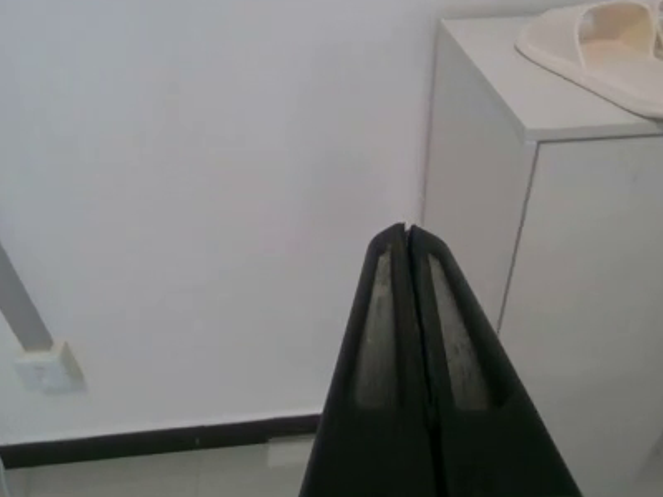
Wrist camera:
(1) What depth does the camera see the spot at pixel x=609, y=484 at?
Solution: 82 cm
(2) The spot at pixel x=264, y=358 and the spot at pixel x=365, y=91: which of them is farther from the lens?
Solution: The spot at pixel x=264, y=358
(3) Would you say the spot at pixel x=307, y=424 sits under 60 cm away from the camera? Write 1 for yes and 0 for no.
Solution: 0
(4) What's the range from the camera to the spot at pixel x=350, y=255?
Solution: 89 cm
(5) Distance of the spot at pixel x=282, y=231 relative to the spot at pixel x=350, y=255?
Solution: 12 cm
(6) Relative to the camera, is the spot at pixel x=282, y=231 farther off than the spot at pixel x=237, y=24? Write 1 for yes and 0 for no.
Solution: 1
